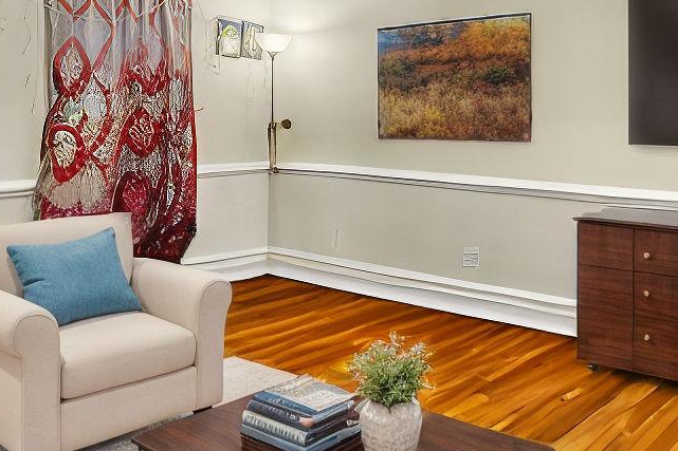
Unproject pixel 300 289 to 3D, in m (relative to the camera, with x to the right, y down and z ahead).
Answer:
(-0.28, 0.47, 5.90)

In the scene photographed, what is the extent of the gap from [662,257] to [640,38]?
1.30 m

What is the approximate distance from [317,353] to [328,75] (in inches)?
93.3

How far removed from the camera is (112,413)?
309 cm

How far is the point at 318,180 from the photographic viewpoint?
19.5 feet

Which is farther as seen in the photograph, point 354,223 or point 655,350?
point 354,223

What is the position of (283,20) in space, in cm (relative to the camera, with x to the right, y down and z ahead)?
(-45, -173, 602)

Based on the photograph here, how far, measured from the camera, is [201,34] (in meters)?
5.55

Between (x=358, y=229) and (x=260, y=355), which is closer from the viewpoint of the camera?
(x=260, y=355)

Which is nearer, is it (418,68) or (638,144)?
(638,144)

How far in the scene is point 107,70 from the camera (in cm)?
491

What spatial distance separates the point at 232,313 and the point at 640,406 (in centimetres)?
279

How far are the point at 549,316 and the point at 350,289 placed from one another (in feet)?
5.57

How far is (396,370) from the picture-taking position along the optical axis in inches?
79.9

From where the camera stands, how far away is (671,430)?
325 cm

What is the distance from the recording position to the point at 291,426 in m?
2.32

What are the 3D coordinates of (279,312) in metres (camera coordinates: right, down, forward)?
(-0.39, 0.57, 5.27)

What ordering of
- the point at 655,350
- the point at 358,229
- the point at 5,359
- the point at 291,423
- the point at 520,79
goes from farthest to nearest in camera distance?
the point at 358,229
the point at 520,79
the point at 655,350
the point at 5,359
the point at 291,423

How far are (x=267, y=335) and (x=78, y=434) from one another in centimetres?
184

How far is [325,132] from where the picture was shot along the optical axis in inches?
232

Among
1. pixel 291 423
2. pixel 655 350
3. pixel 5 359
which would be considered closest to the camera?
pixel 291 423

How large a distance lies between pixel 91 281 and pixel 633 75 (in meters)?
3.07

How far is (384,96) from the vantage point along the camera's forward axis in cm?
540
